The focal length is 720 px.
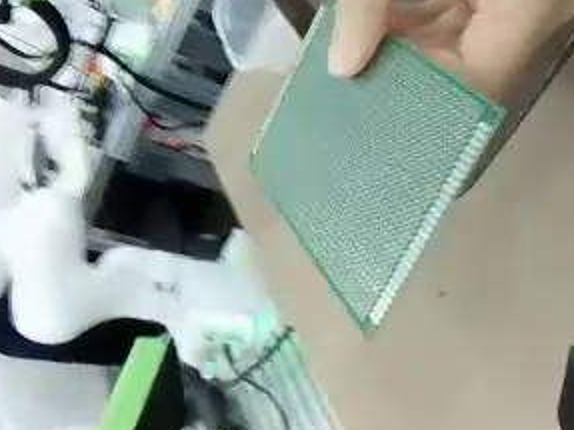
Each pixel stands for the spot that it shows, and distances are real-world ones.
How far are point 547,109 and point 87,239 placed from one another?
74.9 centimetres

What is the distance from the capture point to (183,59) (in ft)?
7.196

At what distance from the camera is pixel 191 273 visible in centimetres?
113.7

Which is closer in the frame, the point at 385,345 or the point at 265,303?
the point at 385,345

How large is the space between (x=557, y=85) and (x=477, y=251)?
16.0 cm

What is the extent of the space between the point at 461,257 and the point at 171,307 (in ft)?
1.956

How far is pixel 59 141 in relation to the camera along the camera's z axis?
249.5 centimetres

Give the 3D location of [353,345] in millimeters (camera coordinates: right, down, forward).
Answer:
(67, 135, 734)

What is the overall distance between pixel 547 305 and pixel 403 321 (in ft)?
0.562

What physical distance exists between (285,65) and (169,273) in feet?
1.320

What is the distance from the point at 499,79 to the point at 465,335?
1.355 feet

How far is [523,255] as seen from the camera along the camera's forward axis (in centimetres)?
56.5

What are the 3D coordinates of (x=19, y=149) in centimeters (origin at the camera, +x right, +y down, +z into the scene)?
(-129.4, -29.8, 328.1)

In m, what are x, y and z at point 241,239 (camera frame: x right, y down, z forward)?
(-0.081, 0.042, 1.253)

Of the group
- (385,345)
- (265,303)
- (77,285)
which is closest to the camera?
(385,345)

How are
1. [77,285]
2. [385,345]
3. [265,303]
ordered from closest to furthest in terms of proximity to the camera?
[385,345] → [77,285] → [265,303]

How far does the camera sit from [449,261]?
0.640m

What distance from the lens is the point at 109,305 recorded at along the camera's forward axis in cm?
106.4

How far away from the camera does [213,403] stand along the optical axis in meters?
1.153

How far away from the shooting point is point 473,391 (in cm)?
57.9

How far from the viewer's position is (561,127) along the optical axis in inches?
21.92

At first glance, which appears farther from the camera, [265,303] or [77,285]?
[265,303]
